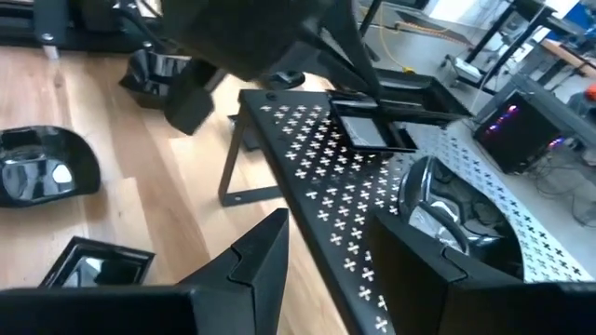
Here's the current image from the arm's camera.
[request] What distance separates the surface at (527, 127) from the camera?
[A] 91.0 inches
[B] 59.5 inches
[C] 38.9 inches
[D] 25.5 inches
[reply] [A] 91.0 inches
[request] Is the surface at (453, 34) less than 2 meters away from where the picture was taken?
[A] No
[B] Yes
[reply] [A] No
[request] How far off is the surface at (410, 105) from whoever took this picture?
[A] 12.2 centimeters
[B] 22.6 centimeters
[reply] [B] 22.6 centimeters
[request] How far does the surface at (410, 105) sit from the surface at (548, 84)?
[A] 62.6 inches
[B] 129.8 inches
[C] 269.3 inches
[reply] [B] 129.8 inches
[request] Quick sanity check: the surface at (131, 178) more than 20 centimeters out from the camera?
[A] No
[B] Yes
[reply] [B] Yes
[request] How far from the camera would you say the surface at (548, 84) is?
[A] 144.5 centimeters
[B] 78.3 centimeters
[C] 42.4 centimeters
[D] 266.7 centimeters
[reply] [D] 266.7 centimeters
